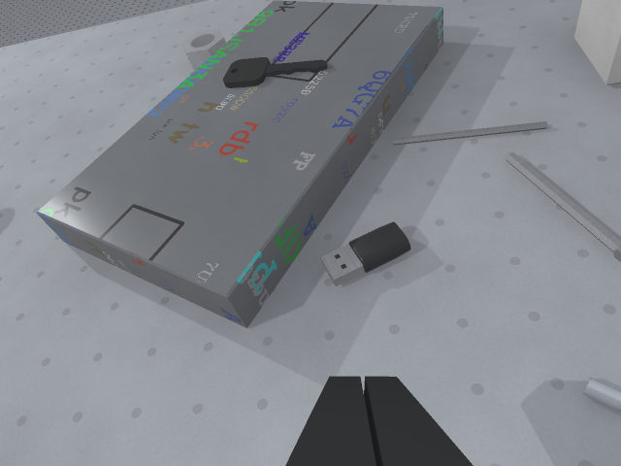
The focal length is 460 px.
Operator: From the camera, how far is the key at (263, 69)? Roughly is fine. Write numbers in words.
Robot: twenty-three centimetres
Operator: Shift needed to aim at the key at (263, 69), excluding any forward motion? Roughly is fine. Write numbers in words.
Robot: left: four centimetres; up: six centimetres
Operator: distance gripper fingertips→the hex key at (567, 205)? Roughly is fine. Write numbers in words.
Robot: twelve centimetres
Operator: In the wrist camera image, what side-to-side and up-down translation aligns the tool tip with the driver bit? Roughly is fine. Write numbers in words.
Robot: right: six centimetres; up: three centimetres
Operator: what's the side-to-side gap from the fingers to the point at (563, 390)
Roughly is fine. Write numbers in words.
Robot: right: six centimetres
